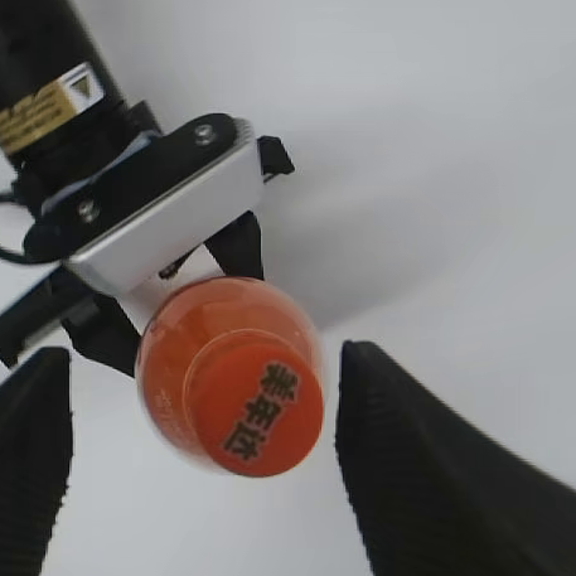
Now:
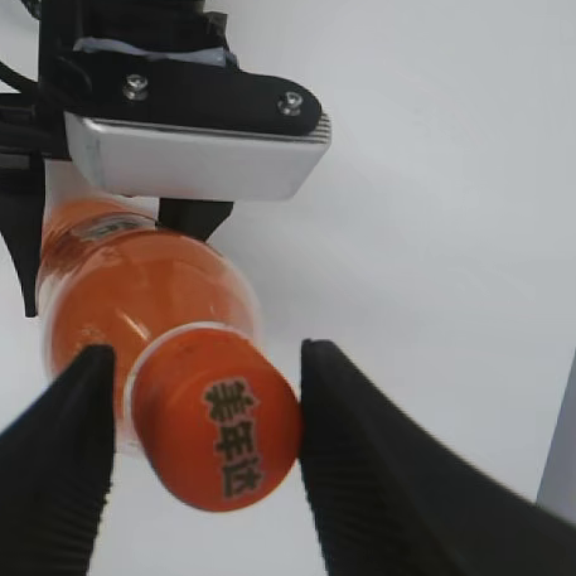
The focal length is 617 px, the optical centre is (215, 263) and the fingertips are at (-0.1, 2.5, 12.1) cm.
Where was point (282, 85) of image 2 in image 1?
[194, 125]
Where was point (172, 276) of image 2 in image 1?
[204, 319]
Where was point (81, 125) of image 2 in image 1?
[72, 264]
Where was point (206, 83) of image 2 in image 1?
[137, 167]
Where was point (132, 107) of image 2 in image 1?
[96, 225]
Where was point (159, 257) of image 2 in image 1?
[187, 310]
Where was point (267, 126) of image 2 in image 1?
[199, 162]
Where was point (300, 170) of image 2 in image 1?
[252, 170]
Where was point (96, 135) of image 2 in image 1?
[85, 262]
